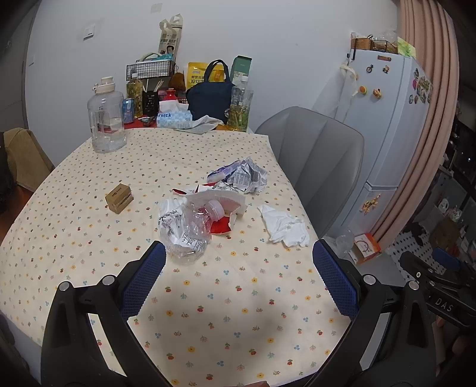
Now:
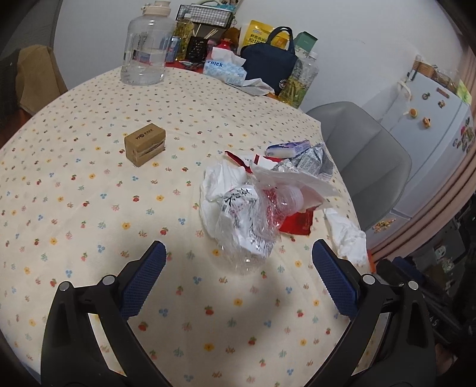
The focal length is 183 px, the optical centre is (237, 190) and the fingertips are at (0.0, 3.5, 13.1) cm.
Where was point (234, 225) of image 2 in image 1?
[169, 233]
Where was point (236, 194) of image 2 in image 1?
[167, 214]
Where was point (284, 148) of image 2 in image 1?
[217, 173]
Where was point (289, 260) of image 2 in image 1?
[225, 252]
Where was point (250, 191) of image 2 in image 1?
[178, 210]
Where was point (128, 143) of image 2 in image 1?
[108, 200]
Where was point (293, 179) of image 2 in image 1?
[210, 195]
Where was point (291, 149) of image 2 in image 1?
[221, 172]
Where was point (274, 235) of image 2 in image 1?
[204, 235]
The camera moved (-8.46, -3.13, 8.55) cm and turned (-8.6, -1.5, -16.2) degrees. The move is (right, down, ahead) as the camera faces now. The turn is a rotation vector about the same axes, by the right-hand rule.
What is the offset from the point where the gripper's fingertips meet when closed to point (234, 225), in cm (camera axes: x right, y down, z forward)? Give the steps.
Match in image 1: (169, 233)
Lens distortion: too large to triangulate
Estimated depth ≈ 13.6 cm
Right of the camera = (x − centre x) × depth / focal length = (234 − 237) × 13.6 / 183 = -0.2 cm
Down from the camera = (y − centre y) × depth / focal length = (225 − 190) × 13.6 / 183 = 2.6 cm
Offset = (right, down, depth) − fingertips = (-0.2, 2.6, 13.6) − (0.0, 3.5, 13.1) = (-0.2, -0.9, 0.5) cm
Between the fingers? maybe
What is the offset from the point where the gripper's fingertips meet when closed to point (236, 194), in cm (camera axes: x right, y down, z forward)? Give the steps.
Match in image 1: (167, 214)
Lens distortion: too large to triangulate
Estimated depth ≈ 14.2 cm
Right of the camera = (x − centre x) × depth / focal length = (236 − 237) × 14.2 / 183 = -0.1 cm
Down from the camera = (y − centre y) × depth / focal length = (194 − 190) × 14.2 / 183 = 0.3 cm
Offset = (right, down, depth) − fingertips = (-0.1, 0.3, 14.2) − (0.0, 3.5, 13.1) = (-0.1, -3.2, 1.1) cm
Between the fingers? no
